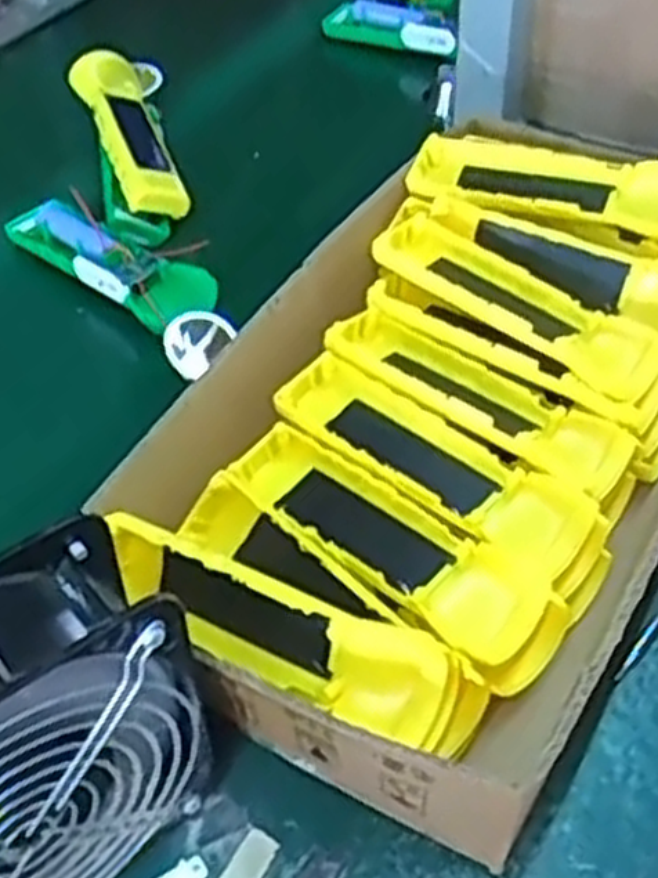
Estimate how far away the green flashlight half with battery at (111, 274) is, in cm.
70.0
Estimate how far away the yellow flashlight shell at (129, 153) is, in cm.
77.4
